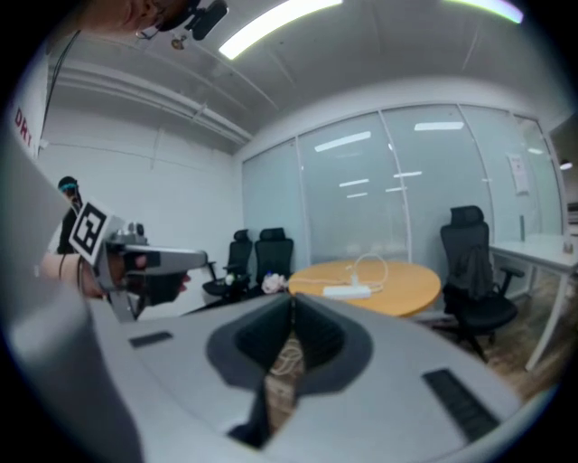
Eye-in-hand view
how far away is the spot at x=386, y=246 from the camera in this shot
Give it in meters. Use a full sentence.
The camera is separated from the spot at x=386, y=246 by 1.168m.
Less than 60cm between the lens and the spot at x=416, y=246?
no
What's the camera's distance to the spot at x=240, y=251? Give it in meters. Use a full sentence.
Along the camera's viewing axis, the spot at x=240, y=251 is 1.899m out.
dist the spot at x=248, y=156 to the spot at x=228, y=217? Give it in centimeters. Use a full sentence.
Between the spot at x=248, y=156 and the spot at x=228, y=217, the distance is 107.1cm.
